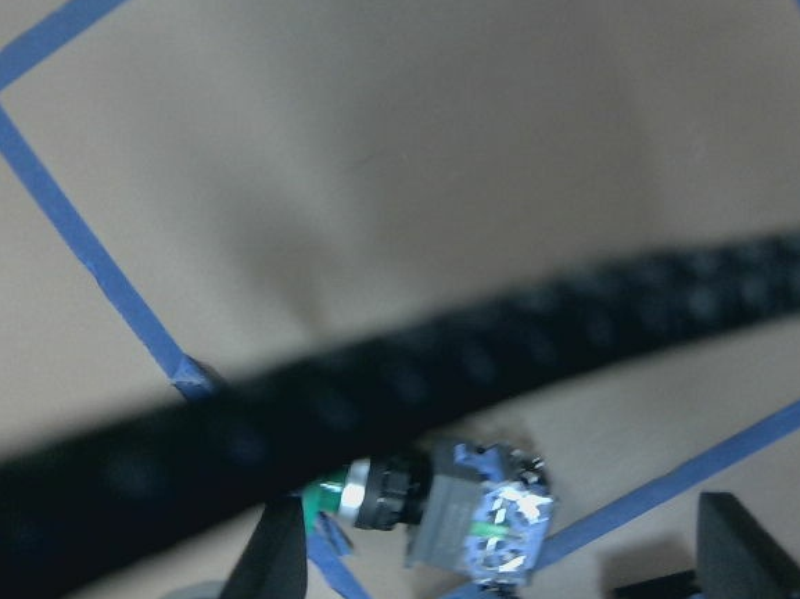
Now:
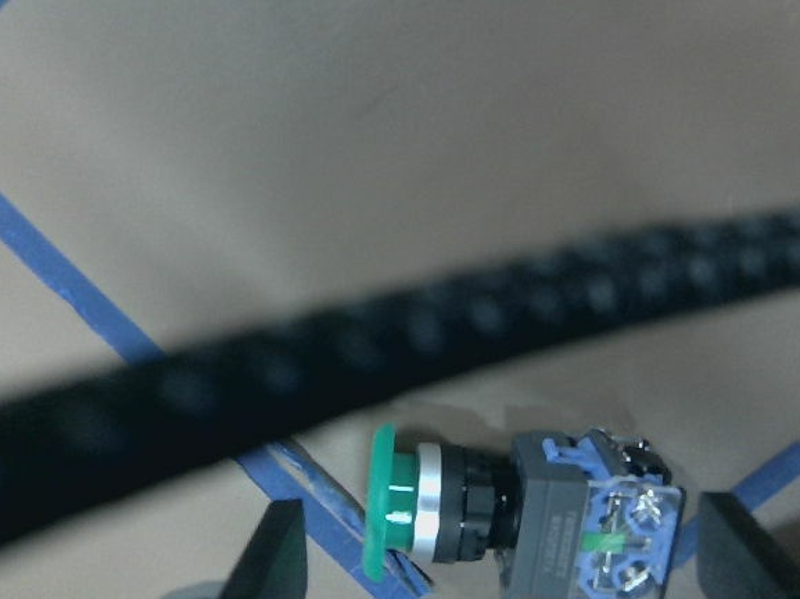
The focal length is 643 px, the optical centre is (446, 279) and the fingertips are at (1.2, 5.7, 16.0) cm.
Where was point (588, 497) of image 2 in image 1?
[481, 494]
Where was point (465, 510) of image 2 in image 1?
[384, 489]
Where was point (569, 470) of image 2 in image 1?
[469, 471]
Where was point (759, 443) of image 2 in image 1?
[630, 473]
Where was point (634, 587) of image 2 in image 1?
[509, 569]
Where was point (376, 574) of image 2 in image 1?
[307, 532]
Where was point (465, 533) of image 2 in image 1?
[382, 506]
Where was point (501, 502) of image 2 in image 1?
[414, 487]
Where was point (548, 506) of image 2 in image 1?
[449, 496]
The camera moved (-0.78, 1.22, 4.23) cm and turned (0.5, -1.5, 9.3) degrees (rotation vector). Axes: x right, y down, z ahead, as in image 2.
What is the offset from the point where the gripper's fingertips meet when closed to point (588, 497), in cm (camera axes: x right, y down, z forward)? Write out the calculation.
In image 1: (481, 494)
Lens distortion: small
With the camera's turn undone = (481, 494) rotated by (-0.5, 1.5, -9.3) degrees = (533, 491)
Shift in x = 533 - 588 = -55 px
Pixels from centre = 533 - 446 = 87 px
Depth = (focal length × move right - pixels from centre × move ahead) / shift = (643 × (-0.78) - 87 × 4.23) / (-55) = (-501.54 - 368.01) / (-55) = -869.55 / (-55) = 15.8 cm
Right of the camera = (x - centre x) × depth / focal length = (588 - 446) × 15.8 / 643 = 3.5 cm
Down from the camera = (y - centre y) × depth / focal length = (497 - 279) × 15.8 / 643 = 5.4 cm
From the fingertips = (right, down, depth) - fingertips = (3.5, 5.4, 15.8) - (1.2, 5.7, 16.0) = (2.3, -0.3, -0.2) cm
Between the fingers? maybe
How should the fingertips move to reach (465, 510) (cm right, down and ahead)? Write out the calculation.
In image 1: (384, 489)
Lens distortion: small
With the camera's turn undone = (384, 489) rotated by (-0.5, 1.5, -9.3) degrees = (436, 501)
Shift in x = 436 - 465 = -29 px
Pixels from centre = 436 - 446 = -10 px
Depth = (focal length × move right - pixels from centre × move ahead) / shift = (643 × (-0.78) - (-10) × 4.23) / (-29) = (-501.54 - (-42.3)) / (-29) = -459.24 / (-29) = 15.8 cm
Right of the camera = (x - centre x) × depth / focal length = (465 - 446) × 15.8 / 643 = 0.5 cm
Down from the camera = (y - centre y) × depth / focal length = (510 - 279) × 15.8 / 643 = 5.7 cm
From the fingertips = (right, down, depth) - fingertips = (0.5, 5.7, 15.8) - (1.2, 5.7, 16.0) = (-0.7, 0.0, -0.2) cm
Between the fingers? yes
